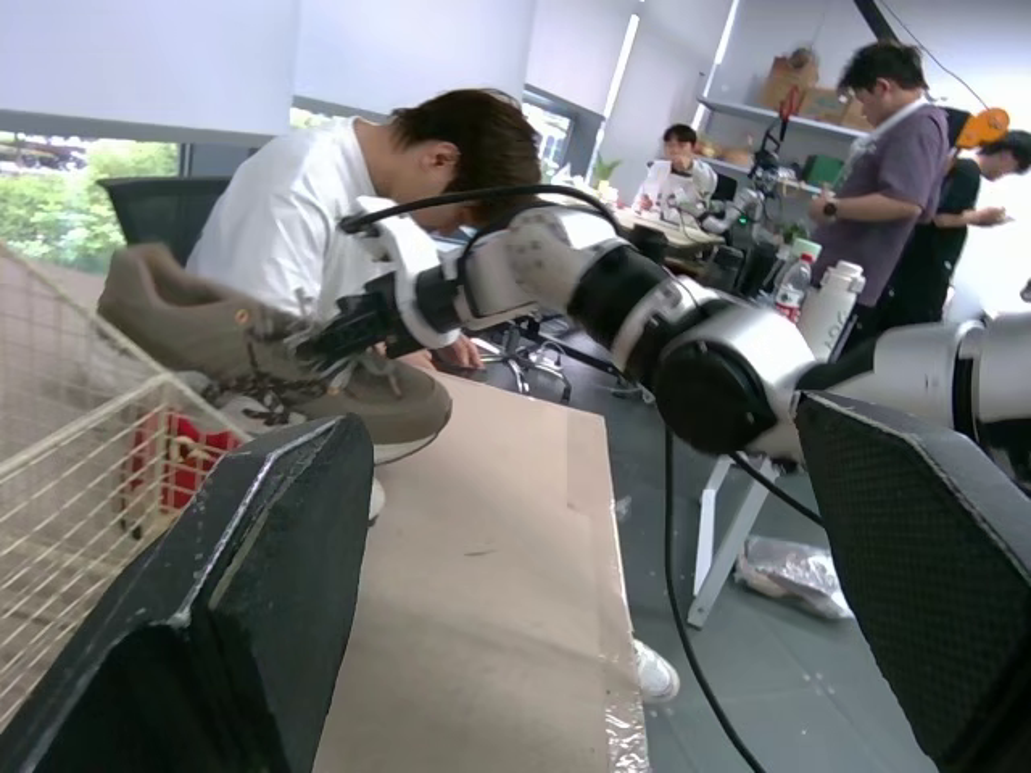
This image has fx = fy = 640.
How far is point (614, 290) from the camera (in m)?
0.348
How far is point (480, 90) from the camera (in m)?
0.903
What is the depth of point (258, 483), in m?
0.068
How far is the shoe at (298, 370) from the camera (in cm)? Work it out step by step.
Physical size ≈ 23.9 cm
Edge pixels: (106, 278), (436, 436)
Size in the image = sqrt((436 - 106)^2 + (436 - 278)^2) = 366 px
Depth = focal length * physical size / size in the image = 640 * 23.9 / 366 = 41.8 cm
